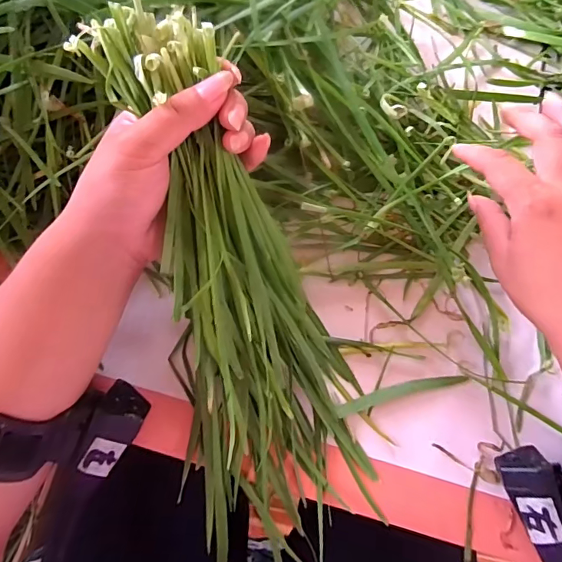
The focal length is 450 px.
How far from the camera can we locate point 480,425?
0.34m

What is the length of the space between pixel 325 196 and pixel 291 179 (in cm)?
3.1

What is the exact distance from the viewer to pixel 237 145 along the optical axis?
9.08 inches

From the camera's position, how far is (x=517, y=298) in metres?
0.29

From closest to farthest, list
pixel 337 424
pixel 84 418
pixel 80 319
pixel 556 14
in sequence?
pixel 80 319 < pixel 84 418 < pixel 337 424 < pixel 556 14

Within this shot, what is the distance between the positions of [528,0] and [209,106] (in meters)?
0.40

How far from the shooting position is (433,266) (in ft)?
1.18

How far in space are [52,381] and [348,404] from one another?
7.62 inches

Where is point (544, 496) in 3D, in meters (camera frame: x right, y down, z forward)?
(0.157, 0.123, 0.299)

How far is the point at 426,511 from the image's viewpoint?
0.33 meters

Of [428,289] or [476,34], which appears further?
[476,34]

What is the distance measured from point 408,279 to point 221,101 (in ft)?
0.69

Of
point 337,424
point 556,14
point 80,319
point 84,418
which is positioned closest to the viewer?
point 80,319

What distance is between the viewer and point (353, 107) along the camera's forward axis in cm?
34.9

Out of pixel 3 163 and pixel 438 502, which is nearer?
pixel 3 163

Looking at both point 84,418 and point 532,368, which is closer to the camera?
point 84,418

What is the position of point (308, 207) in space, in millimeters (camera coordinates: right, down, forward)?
(21, -60, 341)

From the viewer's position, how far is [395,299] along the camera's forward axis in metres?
0.36

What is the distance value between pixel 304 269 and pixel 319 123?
12.6cm

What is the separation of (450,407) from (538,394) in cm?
6.8

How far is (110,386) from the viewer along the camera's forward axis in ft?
1.02

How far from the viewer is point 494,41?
1.372 feet

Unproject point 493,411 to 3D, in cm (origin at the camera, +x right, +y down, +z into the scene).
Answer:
(15.2, 8.8, 34.7)
